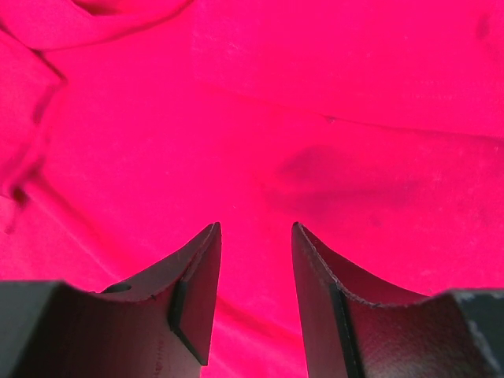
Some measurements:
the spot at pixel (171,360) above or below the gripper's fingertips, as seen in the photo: below
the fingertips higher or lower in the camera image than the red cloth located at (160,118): lower
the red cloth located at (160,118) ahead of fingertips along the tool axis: 8 cm
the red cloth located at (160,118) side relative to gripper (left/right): left
